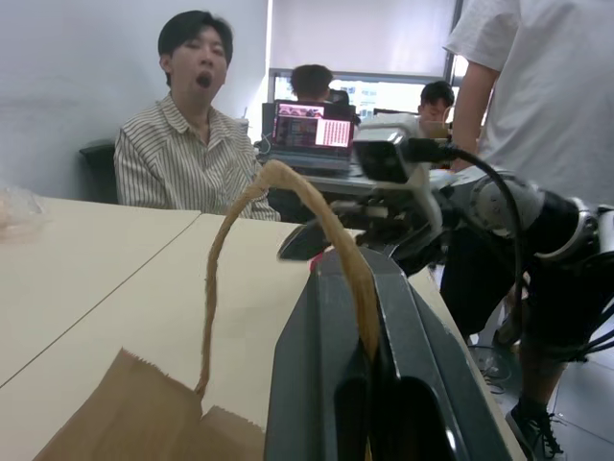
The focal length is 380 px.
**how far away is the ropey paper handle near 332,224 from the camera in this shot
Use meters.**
From the viewpoint of this photo, the ropey paper handle near 332,224 is 0.07 m away.

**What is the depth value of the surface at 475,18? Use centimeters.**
The range from the camera to the surface at 475,18 is 84 cm.

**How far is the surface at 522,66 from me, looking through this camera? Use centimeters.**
The estimated depth of the surface at 522,66 from the camera is 82 cm.

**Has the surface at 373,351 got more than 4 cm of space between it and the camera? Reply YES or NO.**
YES

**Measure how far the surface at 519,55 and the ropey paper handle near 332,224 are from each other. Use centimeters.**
The Euclidean distance from the surface at 519,55 to the ropey paper handle near 332,224 measures 95 cm.

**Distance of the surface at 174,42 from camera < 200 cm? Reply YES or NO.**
YES

